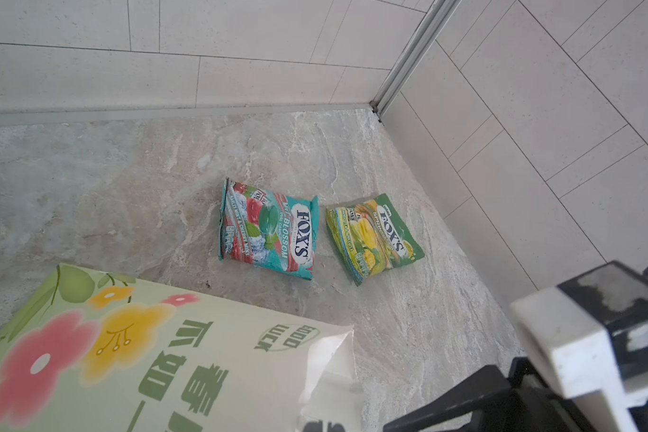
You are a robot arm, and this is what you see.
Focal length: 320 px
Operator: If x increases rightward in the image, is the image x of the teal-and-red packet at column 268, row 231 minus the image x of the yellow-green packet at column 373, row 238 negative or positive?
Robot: Negative
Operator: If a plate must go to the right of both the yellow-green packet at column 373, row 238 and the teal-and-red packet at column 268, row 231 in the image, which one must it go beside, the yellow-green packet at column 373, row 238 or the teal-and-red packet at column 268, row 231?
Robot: The yellow-green packet
